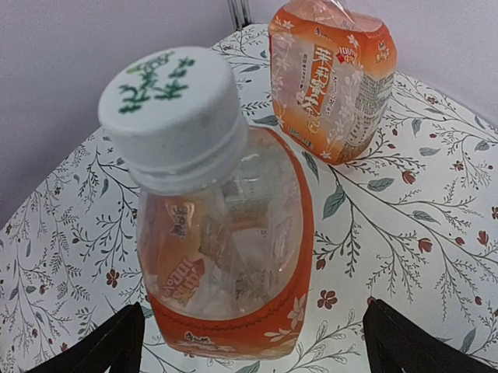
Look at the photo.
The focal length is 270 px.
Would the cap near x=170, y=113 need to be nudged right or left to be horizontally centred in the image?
right
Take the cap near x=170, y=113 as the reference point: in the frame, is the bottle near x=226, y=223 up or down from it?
down
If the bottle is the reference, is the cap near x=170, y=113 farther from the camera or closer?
closer
